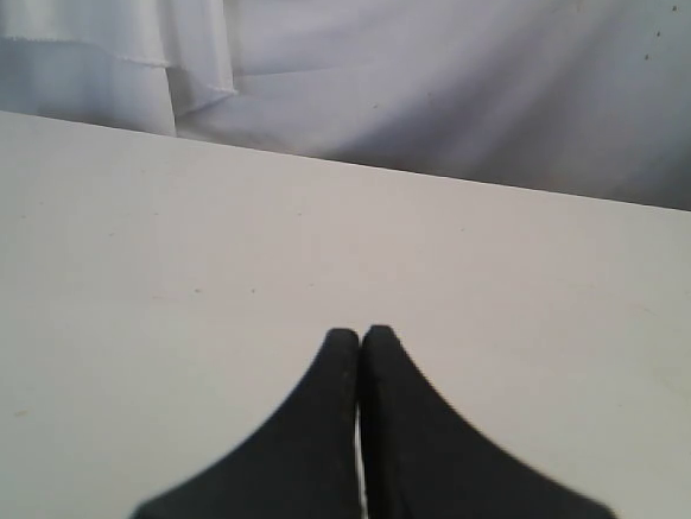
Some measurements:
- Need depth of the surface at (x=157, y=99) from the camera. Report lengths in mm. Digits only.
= 793
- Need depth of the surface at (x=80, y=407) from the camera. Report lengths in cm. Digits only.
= 35.2
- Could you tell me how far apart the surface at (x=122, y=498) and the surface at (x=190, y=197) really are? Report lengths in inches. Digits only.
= 13.3
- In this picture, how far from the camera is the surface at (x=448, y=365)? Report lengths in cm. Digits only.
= 41.0
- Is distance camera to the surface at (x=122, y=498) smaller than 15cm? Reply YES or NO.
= NO
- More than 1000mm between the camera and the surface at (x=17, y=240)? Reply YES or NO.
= NO
